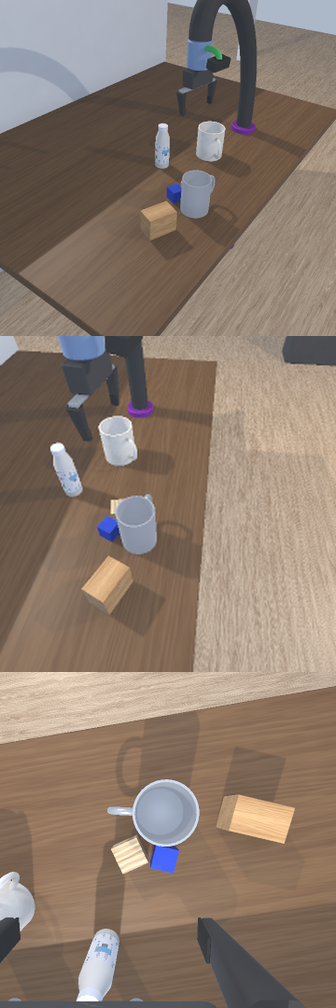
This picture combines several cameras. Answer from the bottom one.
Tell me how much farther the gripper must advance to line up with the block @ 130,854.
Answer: Roughly 23.2 cm
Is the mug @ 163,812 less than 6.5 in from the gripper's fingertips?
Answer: Nope
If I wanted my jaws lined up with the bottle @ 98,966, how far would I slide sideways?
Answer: Left: 3.9 cm
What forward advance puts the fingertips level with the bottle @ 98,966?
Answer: Roughly 16.8 cm
